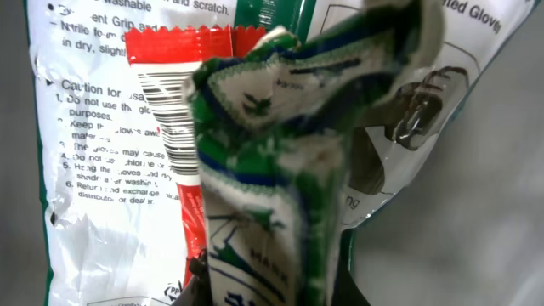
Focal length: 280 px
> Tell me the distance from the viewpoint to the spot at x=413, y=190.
0.100m
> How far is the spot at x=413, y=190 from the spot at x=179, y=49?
0.092m
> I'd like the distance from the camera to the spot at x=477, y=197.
0.097m
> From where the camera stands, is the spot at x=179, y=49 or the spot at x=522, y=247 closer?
the spot at x=179, y=49
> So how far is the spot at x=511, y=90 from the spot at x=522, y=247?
0.058m
